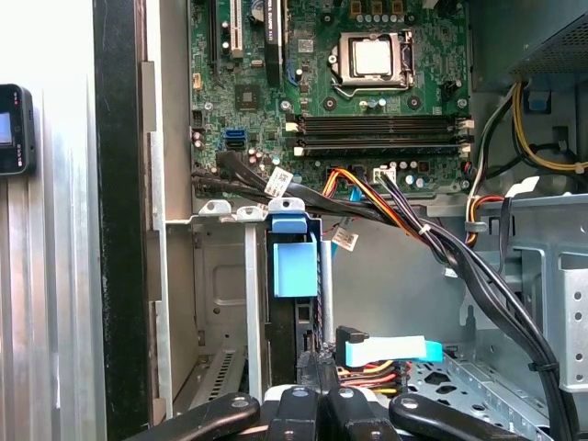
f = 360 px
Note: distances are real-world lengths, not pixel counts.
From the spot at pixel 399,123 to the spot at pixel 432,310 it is 18 centimeters.
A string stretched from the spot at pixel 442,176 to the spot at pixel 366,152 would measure 8 centimeters.
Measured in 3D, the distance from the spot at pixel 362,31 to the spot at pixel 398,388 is 29 centimeters.
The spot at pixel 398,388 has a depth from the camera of 18 centimeters.
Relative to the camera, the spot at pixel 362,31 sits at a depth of 32 centimeters.
